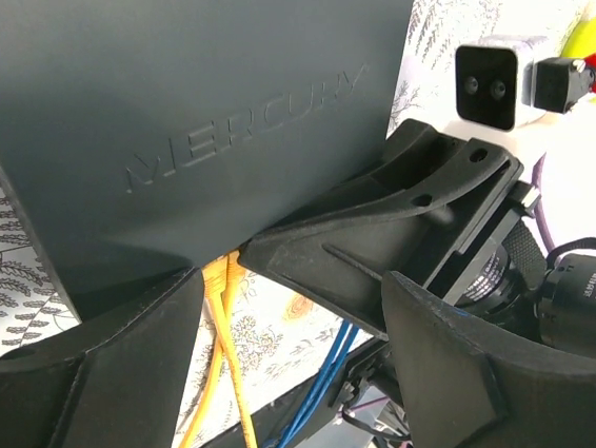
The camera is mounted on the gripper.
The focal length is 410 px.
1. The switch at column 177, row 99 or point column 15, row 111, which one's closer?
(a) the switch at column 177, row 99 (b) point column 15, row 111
b
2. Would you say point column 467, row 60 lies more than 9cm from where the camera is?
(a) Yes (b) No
a
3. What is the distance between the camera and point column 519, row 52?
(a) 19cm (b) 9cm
a
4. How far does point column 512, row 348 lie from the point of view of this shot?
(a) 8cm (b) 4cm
a
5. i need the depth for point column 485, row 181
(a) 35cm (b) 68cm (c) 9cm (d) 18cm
d
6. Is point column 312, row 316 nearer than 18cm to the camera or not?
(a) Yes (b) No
b
